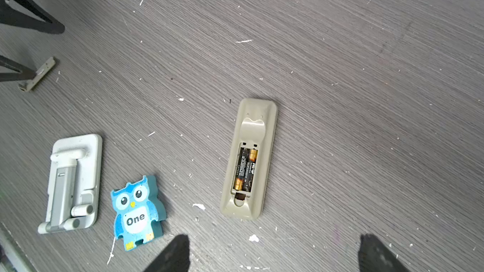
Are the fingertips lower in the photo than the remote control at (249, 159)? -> yes
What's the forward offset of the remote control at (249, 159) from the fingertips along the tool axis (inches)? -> 6.5 inches
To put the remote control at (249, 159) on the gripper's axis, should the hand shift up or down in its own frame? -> down
